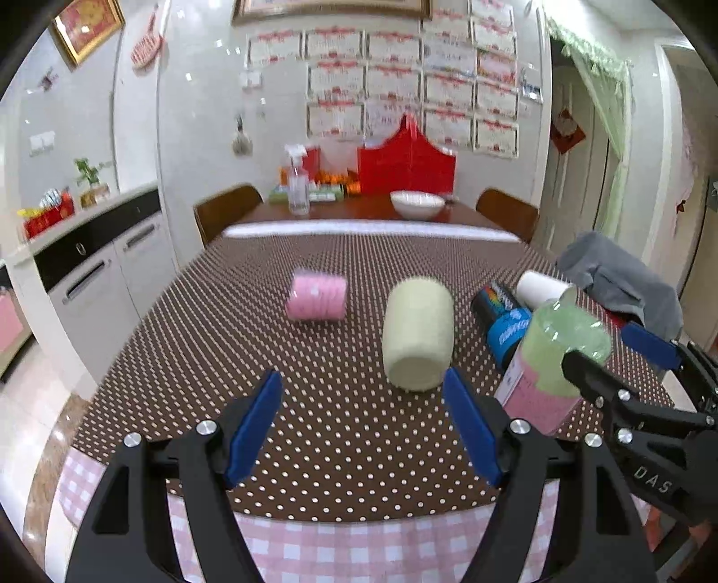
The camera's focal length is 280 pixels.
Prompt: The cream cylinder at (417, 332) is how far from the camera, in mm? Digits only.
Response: 245

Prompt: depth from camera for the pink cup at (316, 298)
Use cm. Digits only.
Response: 33.2

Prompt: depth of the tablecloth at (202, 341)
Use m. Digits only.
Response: 0.316

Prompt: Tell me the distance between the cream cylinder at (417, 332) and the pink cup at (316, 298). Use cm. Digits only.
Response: 13.7

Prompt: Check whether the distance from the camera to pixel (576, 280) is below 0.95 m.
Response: Yes

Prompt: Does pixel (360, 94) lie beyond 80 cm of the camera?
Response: Yes

